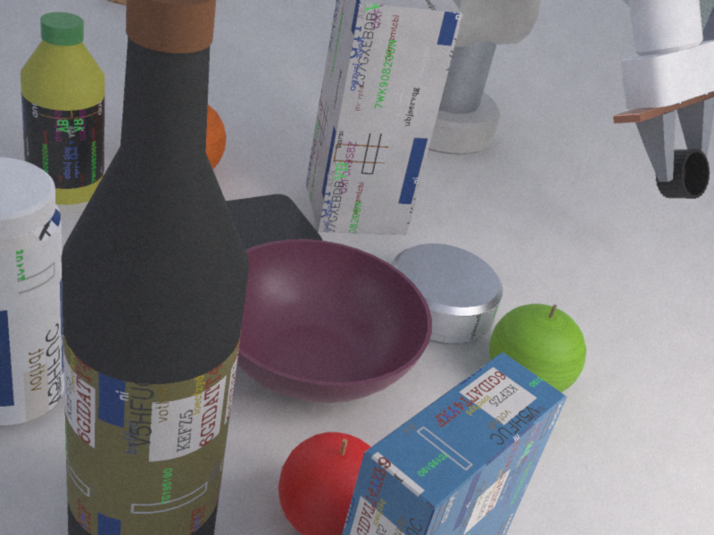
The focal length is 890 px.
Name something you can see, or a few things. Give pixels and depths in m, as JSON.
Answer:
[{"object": "cap", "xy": [691, 176], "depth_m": 0.679}, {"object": "can", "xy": [453, 290], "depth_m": 0.645}, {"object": "bottle", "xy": [64, 109], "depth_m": 0.655}]

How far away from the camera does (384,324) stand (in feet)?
2.062

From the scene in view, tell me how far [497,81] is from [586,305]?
0.416 meters

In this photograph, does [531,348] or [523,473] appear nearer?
[523,473]

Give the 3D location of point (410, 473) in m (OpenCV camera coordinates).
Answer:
(0.020, 0.076, 0.327)

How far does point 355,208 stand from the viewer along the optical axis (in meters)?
0.728

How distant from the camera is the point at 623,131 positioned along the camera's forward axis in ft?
3.286

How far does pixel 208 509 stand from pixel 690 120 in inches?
18.06

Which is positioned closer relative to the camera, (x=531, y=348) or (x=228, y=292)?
(x=228, y=292)

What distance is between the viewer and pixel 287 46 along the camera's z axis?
1.025 metres

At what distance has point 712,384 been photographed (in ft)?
2.189

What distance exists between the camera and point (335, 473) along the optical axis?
1.527 feet

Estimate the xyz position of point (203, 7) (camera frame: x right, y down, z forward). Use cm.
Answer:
(-5.1, -8.7, 29.7)

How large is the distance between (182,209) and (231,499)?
0.232 m

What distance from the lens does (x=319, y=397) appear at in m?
0.538

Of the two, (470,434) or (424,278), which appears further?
(424,278)

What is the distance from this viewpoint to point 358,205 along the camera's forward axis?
0.727 meters

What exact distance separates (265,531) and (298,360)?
0.452 feet
